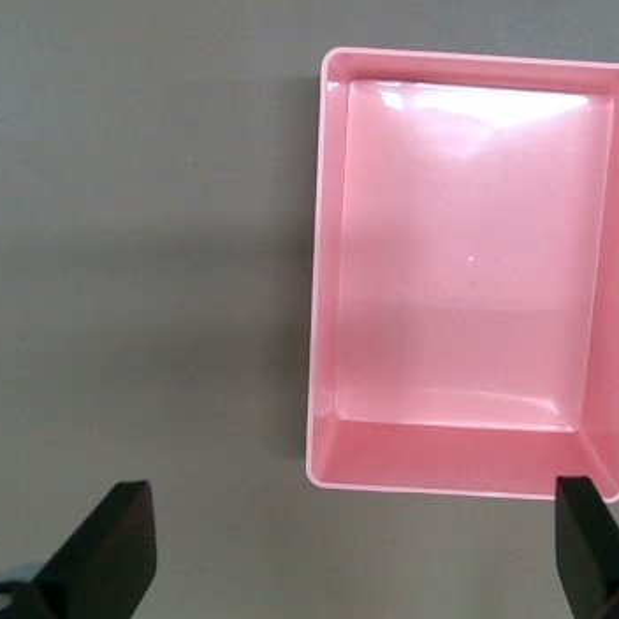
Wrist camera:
The camera sees the pink rectangular plastic bin at 491,185 at a depth of 22.4 inches.
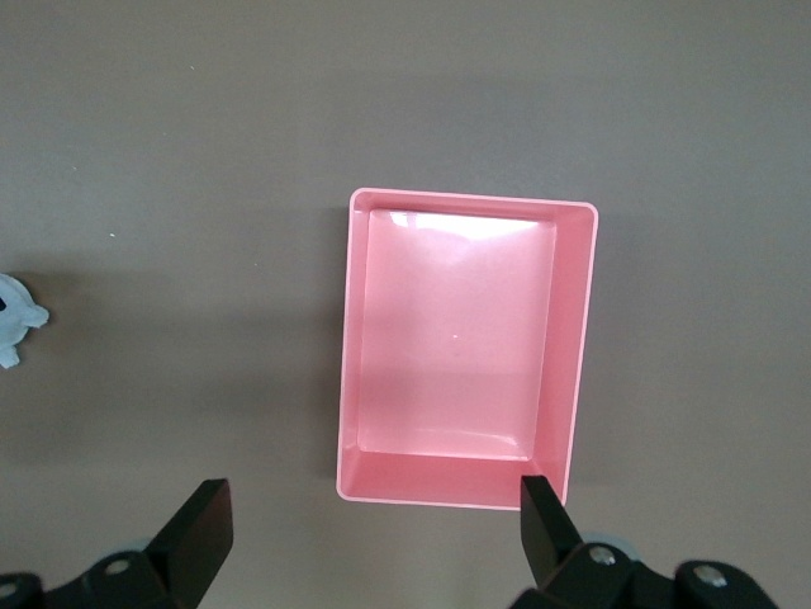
The camera sees the pink rectangular plastic bin at 469,286 at a depth of 22.8 inches.
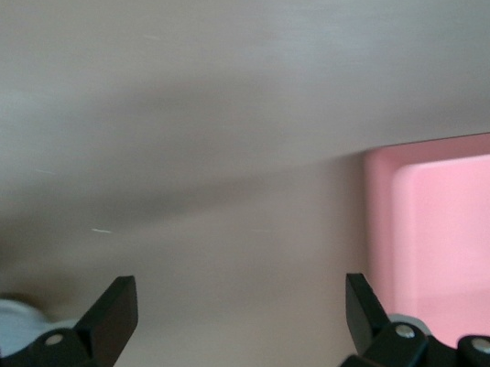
The camera sees the pink rectangular plastic bin at 461,209 at a depth of 15.8 inches.
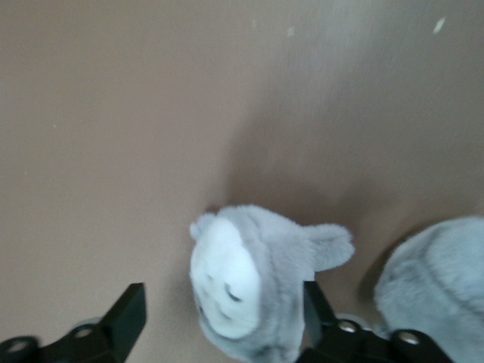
The camera sees the grey plush toy at 254,257 at a depth of 5.9 inches.
